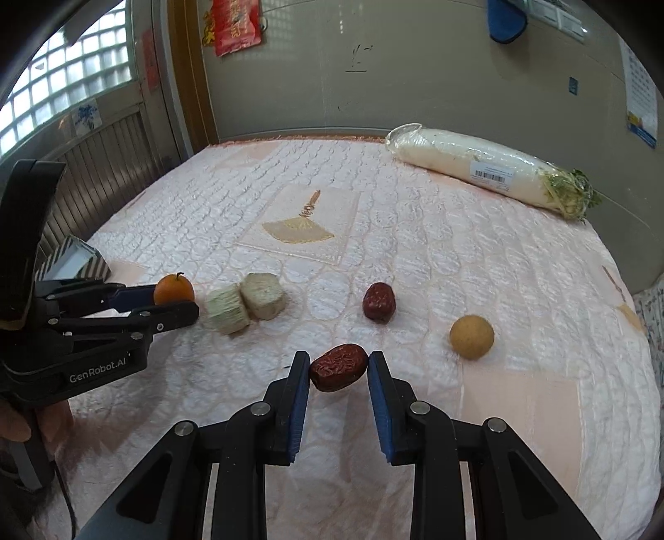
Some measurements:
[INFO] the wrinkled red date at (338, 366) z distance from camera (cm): 11.4
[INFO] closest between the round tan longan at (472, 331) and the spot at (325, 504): spot at (325, 504)
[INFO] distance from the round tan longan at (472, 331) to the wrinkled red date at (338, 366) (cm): 8.1
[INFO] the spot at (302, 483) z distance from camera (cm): 10.2
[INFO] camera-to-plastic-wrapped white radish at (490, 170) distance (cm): 25.8
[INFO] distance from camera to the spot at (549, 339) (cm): 14.0
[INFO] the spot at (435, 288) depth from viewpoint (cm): 18.2
